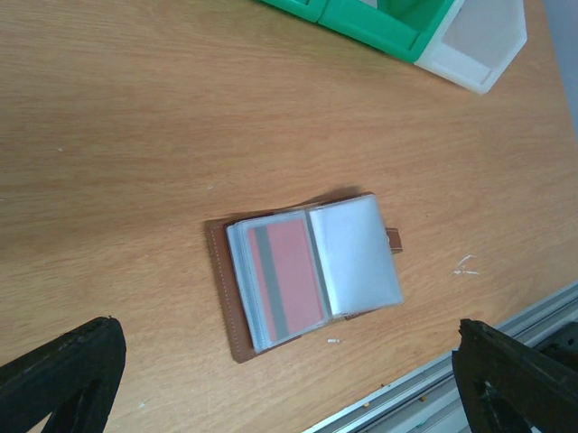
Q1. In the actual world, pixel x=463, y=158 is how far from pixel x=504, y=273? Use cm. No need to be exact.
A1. 15 cm

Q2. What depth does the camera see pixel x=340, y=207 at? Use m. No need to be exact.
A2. 0.30 m

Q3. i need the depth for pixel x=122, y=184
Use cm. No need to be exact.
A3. 24 cm

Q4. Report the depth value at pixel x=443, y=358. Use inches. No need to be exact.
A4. 14 in

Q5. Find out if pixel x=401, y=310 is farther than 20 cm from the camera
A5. Yes

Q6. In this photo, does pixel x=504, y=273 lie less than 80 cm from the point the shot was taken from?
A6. Yes

